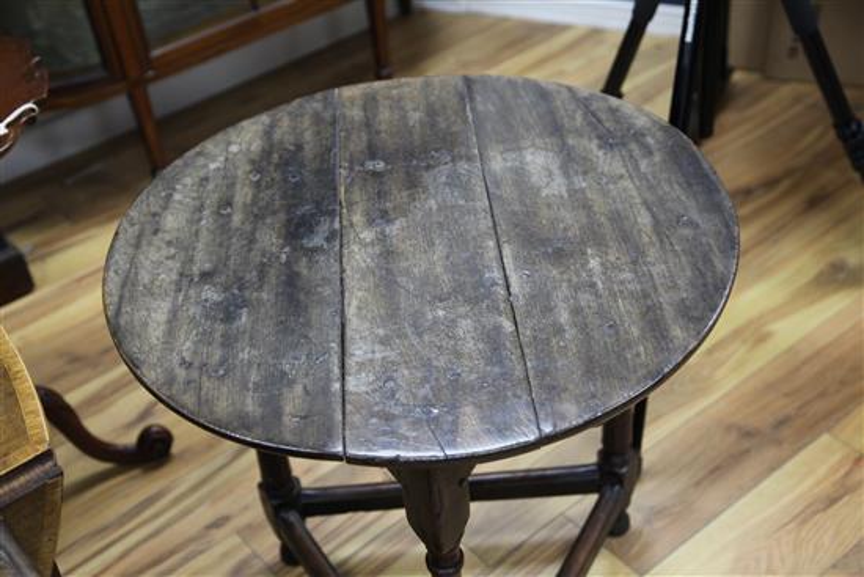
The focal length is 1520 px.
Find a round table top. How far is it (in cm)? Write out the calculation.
Position in the image: (420, 269)
Opposite edges: (109, 302), (735, 236)
Size in pixels = sqrt((735 - 109)^2 + (302 - 236)^2) = 629 px
Actual size: about 60.8 cm
Distance from the camera = focal length * actual size / size in pixels = 1520 * 60.8 / 629 = 146.9 cm
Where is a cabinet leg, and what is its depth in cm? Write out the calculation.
Position in the image: (146, 126)
Opposite edges: (134, 85), (161, 169)
Size in pixels = sqrt((161 - 134)^2 + (169 - 85)^2) = 88 px
Actual size: about 13.9 cm
Distance from the camera = focal length * actual size / size in pixels = 1520 * 13.9 / 88 = 240.1 cm
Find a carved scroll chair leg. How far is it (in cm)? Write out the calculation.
Position in the image: (99, 447)
Opposite edges: (43, 407), (164, 458)
Size in pixels = sqrt((164 - 43)^2 + (458 - 407)^2) = 131 px
Actual size: about 16.7 cm
Distance from the camera = focal length * actual size / size in pixels = 1520 * 16.7 / 131 = 193.8 cm
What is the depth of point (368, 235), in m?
1.518
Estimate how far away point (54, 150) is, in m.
2.668
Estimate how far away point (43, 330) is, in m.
2.225
